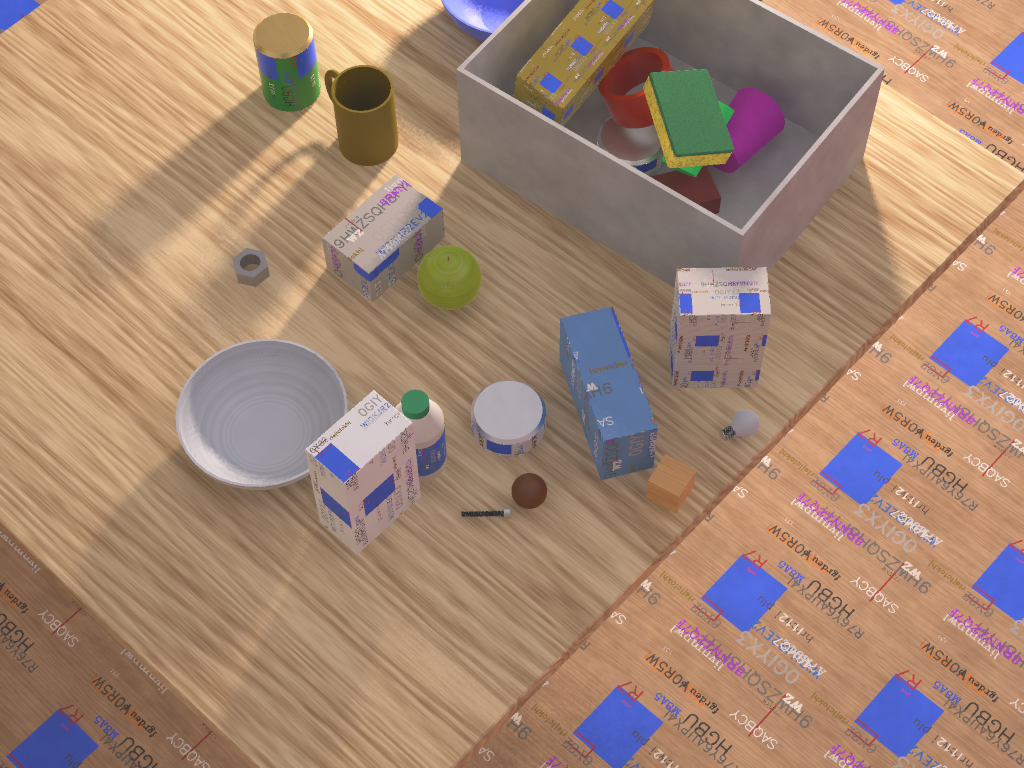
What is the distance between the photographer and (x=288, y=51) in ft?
7.523

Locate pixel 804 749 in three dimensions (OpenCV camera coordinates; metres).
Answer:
(0.434, 0.543, 2.792)

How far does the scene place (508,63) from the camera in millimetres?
2294

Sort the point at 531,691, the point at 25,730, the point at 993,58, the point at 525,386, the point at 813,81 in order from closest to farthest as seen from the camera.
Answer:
the point at 531,691 < the point at 525,386 < the point at 813,81 < the point at 25,730 < the point at 993,58

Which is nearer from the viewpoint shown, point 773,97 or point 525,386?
point 525,386

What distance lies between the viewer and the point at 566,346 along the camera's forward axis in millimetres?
2116

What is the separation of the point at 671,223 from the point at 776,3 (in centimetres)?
154.6

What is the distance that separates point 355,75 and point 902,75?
58.65 inches

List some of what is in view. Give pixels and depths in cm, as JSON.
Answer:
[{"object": "box", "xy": [718, 327], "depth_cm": 205.7}, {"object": "can", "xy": [508, 417], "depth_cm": 210.9}]

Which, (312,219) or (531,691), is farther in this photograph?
(312,219)

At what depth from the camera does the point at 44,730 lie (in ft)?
9.250

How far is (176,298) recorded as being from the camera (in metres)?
2.239

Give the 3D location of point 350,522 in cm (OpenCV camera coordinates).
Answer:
(-17.1, 14.7, 199.5)

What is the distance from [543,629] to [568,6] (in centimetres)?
80.9

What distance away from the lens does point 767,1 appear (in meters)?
3.560

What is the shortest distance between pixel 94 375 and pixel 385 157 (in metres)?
0.452

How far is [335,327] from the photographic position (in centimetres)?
221.5

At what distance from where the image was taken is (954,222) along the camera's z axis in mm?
2286
